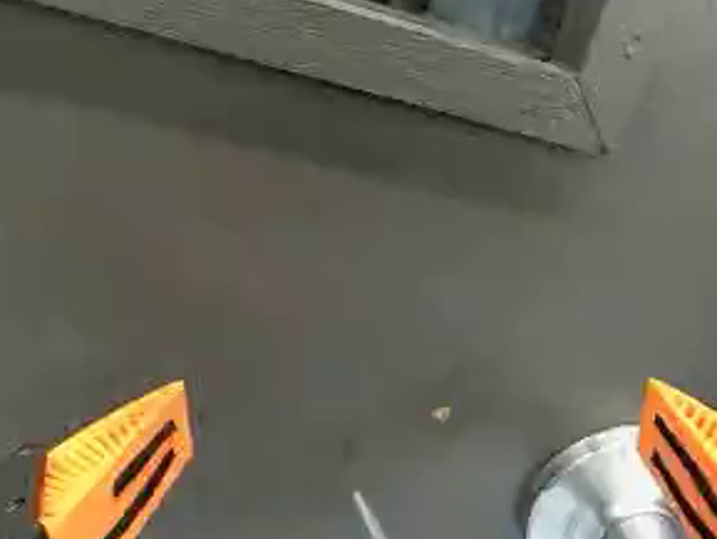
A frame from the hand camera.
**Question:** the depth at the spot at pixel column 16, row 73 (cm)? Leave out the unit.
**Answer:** 17.1

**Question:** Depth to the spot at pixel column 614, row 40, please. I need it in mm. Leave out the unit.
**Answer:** 159

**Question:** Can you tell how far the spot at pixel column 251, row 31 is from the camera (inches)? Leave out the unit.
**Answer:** 6.2

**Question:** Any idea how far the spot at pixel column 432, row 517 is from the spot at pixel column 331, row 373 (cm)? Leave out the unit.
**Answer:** 8.5

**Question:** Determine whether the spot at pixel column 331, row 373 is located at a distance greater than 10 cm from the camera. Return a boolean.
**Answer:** true

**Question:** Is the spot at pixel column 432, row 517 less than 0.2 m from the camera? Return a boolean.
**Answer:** false

